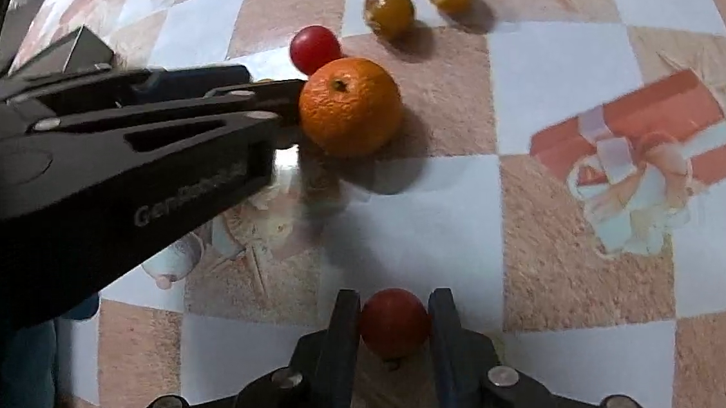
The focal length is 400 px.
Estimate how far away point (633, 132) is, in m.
0.131
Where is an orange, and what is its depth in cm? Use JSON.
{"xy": [349, 104], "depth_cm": 12.7}
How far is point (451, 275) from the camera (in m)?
0.133
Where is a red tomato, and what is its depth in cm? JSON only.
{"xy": [395, 320], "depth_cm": 11.0}
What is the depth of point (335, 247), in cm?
14.5
